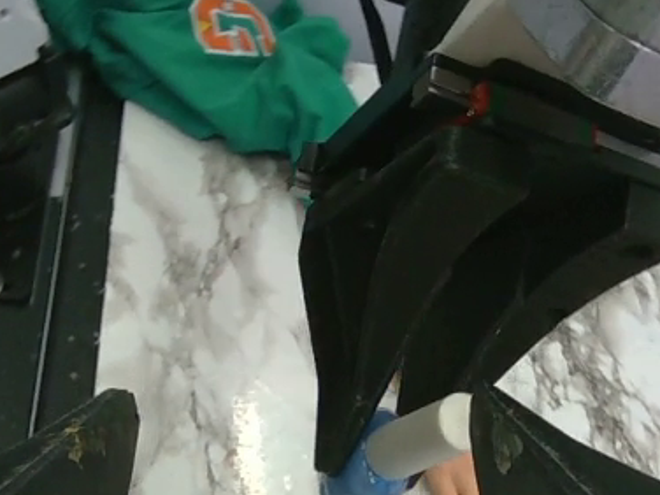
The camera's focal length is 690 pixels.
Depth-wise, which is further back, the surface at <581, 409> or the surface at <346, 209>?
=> That would be the surface at <581, 409>.
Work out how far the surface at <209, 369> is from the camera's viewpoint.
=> The camera is 495 mm from the surface at <209, 369>.
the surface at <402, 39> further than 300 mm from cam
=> No
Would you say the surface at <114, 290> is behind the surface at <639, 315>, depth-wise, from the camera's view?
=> No
